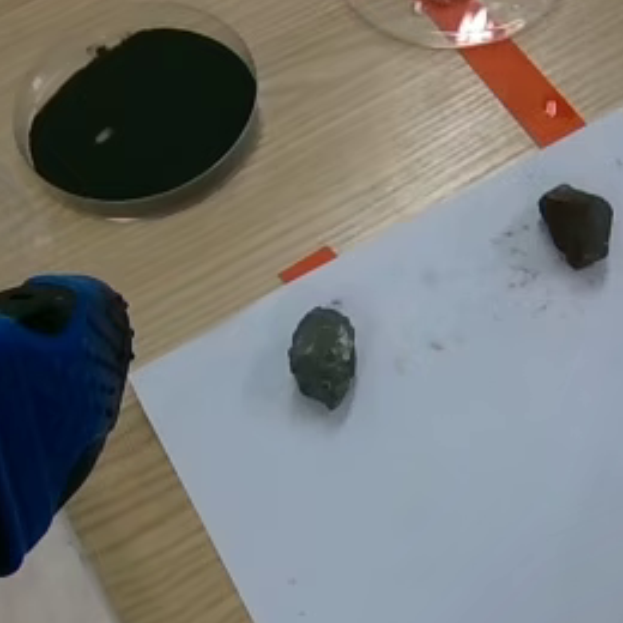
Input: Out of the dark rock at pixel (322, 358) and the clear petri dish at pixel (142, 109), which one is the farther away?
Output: the clear petri dish
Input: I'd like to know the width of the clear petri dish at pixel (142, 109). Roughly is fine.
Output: 0.09 m
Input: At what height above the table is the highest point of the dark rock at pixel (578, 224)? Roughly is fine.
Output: 0.02 m
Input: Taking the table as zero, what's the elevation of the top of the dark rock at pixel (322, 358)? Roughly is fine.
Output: 0.02 m
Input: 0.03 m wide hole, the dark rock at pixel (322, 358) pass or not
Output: yep
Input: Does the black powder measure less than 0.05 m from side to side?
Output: nope
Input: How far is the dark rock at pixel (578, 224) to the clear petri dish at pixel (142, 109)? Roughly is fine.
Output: 0.16 m
